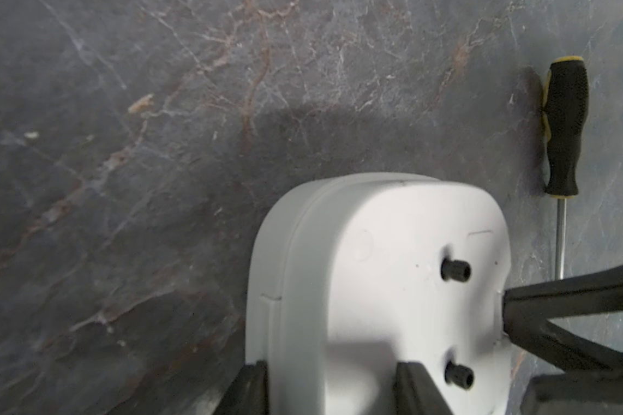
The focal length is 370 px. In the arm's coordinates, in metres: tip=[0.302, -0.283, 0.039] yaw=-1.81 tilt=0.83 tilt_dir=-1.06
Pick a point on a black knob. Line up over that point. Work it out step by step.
Black knob: at (453, 269)
Where the gripper would land: (325, 388)
Gap right in the picture: about 0.038 m
Gap up in the picture: about 0.027 m
Picture right, in the arm's axes = (cos(yaw), sin(yaw)) = (cos(-1.81), sin(-1.81)) = (-0.237, -0.972)
Picture up, in the arm's axes = (-sin(yaw), cos(yaw)) = (0.972, -0.237)
Move = gap right * picture right + gap up * picture up = 0.038 * (-0.237, -0.972) + 0.027 * (0.972, -0.237) = (0.017, -0.043) m
Goal = tip + move = (0.302, -0.283) + (0.017, -0.043) = (0.319, -0.326) m
Distance to move = sqrt(0.017^2 + (-0.043)^2) = 0.046 m
Lined up before moving (within 0.02 m)? 0.046 >= 0.02, so no
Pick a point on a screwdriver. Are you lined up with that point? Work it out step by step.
Screwdriver: at (566, 91)
Where the gripper would land: (325, 388)
Gap right in the picture: about 0.190 m
Gap up in the picture: about 0.109 m
Picture right, in the arm's axes = (cos(yaw), sin(yaw)) = (cos(-1.81), sin(-1.81)) = (-0.237, -0.972)
Picture up, in the arm's axes = (-sin(yaw), cos(yaw)) = (0.972, -0.237)
Move = gap right * picture right + gap up * picture up = 0.190 * (-0.237, -0.972) + 0.109 * (0.972, -0.237) = (0.061, -0.211) m
Goal = tip + move = (0.302, -0.283) + (0.061, -0.211) = (0.363, -0.494) m
Distance to move = sqrt(0.061^2 + (-0.211)^2) = 0.220 m
Lined up (within 0.02 m)? 0.220 >= 0.02, so no
